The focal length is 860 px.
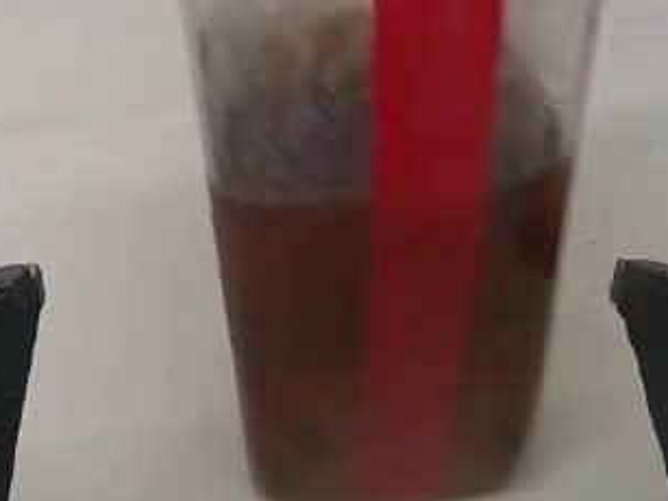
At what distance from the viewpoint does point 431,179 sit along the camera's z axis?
103 millimetres

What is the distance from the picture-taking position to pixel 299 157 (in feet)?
0.338

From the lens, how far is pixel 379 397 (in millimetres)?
124

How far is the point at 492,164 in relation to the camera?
4.07 inches

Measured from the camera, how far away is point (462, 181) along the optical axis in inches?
4.09

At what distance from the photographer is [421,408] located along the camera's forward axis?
126 mm

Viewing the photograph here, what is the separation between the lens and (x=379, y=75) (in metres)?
0.096

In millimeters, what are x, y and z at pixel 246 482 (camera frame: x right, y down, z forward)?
(-14, 37, 139)

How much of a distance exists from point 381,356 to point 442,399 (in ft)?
0.040

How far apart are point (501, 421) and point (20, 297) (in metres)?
0.072

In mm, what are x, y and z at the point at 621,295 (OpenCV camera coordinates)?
(32, 5, 102)

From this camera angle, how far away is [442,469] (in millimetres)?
134

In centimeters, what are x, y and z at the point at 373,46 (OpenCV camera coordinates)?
(0.4, -2.2, 9.4)

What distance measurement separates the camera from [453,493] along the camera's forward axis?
5.42 inches
